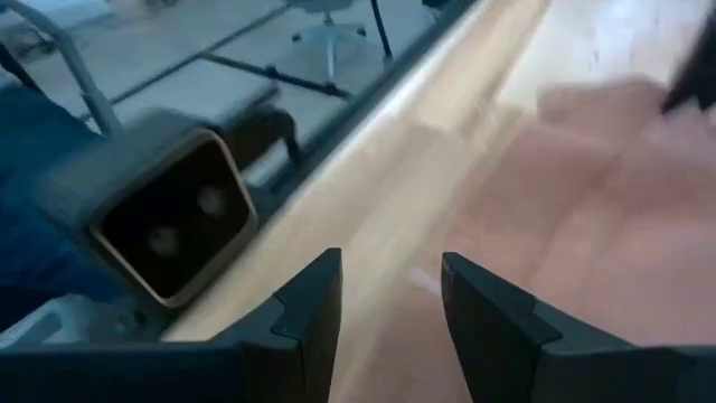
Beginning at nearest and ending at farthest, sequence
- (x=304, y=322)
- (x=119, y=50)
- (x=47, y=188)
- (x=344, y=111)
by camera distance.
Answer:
(x=304, y=322)
(x=47, y=188)
(x=344, y=111)
(x=119, y=50)

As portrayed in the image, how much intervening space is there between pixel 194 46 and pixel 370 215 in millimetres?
2463

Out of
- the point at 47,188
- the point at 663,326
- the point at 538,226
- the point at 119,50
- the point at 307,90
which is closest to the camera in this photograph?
the point at 47,188

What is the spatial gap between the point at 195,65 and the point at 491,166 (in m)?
2.23

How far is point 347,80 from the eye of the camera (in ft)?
5.96

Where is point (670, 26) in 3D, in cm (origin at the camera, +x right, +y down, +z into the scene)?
(21.9, -12.4, 25.1)

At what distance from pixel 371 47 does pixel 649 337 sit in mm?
2150

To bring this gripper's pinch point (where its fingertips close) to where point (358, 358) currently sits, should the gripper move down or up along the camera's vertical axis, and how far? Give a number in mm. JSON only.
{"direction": "down", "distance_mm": 29}

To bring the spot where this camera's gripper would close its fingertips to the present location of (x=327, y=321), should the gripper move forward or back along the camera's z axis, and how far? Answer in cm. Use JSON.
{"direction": "back", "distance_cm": 3.0}

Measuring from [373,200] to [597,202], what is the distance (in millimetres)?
93

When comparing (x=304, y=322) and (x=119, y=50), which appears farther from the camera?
(x=119, y=50)

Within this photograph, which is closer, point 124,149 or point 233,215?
point 124,149

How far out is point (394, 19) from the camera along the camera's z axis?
7.196 ft

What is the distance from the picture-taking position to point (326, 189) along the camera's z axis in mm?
161

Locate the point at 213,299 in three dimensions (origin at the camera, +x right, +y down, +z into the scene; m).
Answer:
(-0.051, 0.034, 0.126)

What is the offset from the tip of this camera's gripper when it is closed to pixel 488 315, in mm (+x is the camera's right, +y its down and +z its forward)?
(17, 5, -34)

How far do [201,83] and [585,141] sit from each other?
6.669 ft

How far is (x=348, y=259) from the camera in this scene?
13.5cm

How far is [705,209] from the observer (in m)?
0.14

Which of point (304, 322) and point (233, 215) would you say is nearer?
point (304, 322)

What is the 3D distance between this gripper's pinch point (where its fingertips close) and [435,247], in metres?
0.03

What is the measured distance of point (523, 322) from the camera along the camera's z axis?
65 mm

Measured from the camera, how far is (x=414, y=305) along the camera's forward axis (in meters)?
0.12

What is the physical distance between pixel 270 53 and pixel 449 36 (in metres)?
2.05

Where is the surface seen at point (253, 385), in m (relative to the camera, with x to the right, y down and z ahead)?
(-0.011, 0.020, 0.039)

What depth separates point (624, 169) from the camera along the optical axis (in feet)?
0.52

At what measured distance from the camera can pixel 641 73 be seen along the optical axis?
212 mm
